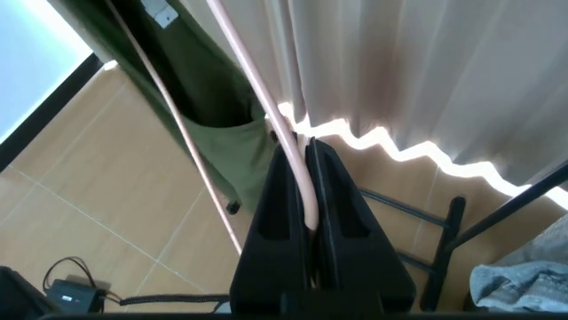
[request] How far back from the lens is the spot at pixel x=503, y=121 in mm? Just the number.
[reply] 822
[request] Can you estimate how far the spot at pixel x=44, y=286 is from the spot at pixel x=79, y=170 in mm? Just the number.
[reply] 505
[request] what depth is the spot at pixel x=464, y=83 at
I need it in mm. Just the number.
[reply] 743
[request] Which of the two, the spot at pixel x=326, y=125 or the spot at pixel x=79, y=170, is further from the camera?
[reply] spot at pixel x=79, y=170
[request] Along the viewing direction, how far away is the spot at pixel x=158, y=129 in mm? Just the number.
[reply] 1350
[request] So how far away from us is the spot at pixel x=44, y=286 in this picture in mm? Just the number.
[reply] 1158
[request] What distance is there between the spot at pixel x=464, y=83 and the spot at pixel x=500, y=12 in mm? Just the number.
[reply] 207
